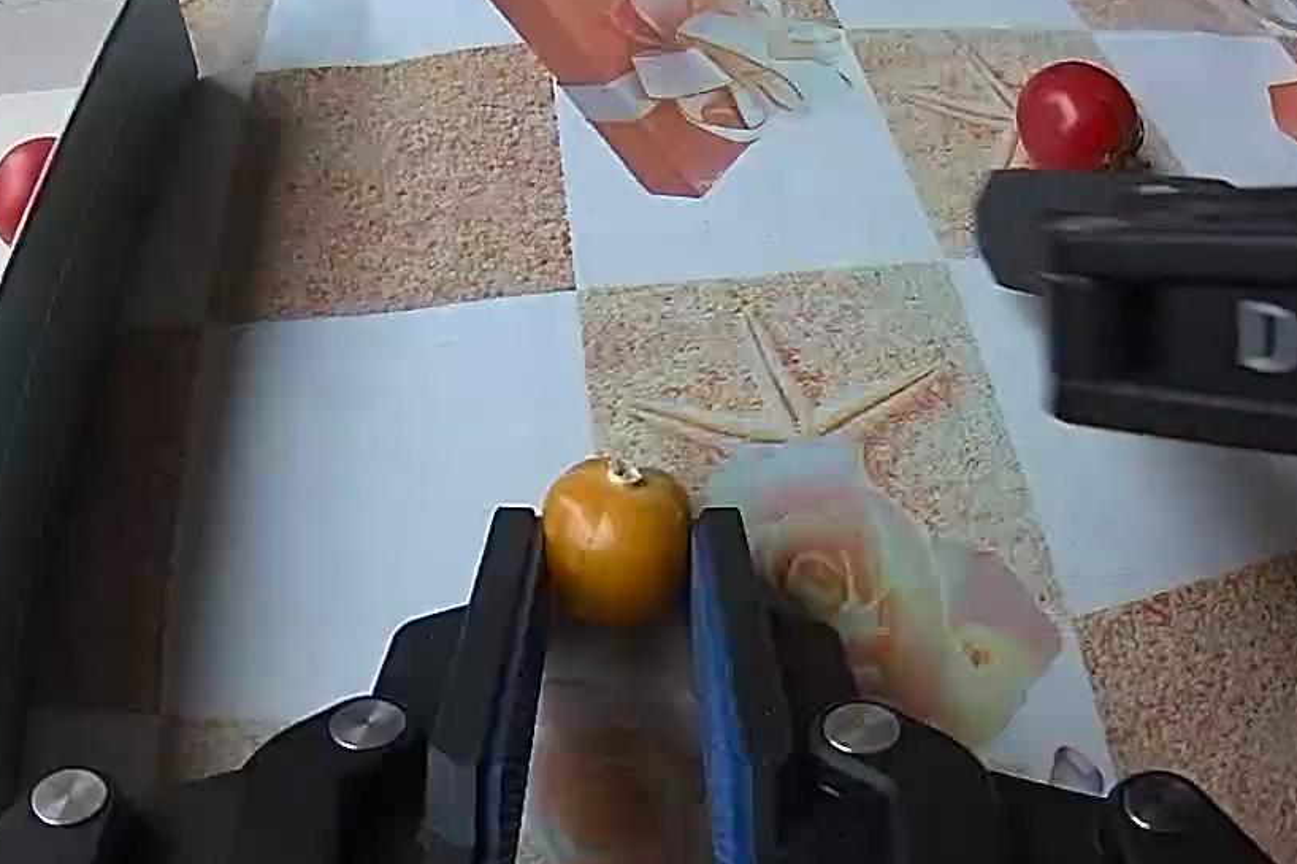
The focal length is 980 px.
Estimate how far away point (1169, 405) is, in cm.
8.7
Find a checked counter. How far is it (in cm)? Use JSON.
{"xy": [419, 222], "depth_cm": 16.7}
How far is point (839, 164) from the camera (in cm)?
17.6
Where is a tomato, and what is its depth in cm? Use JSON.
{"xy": [1078, 118], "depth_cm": 16.3}
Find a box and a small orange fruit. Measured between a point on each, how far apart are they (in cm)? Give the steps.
Box: at (40, 349), depth ~ 12.2 cm
Small orange fruit: at (614, 536), depth ~ 11.3 cm
Gap across the image ~ 8.5 cm
Depth gap = 12.2 - 11.3 = 0.9 cm
Total distance = sqrt(gap across the image**2 + depth gap**2) = sqrt(8.5**2 + 0.9**2) = 8.5 cm
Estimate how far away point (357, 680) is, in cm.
11.7
